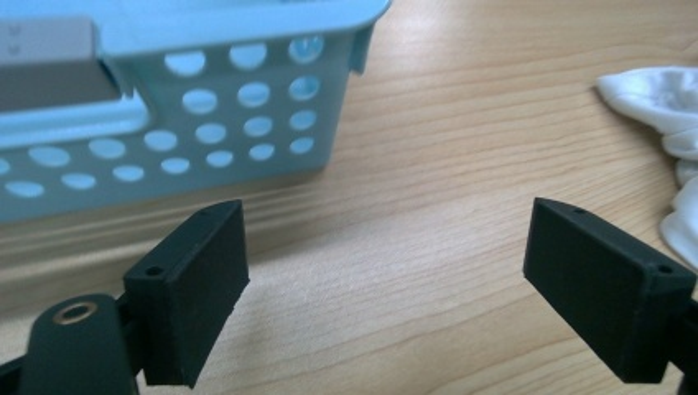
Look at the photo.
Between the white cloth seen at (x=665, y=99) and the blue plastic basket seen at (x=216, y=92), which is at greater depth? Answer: white cloth
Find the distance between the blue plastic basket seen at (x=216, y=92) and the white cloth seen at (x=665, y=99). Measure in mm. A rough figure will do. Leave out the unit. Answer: 220
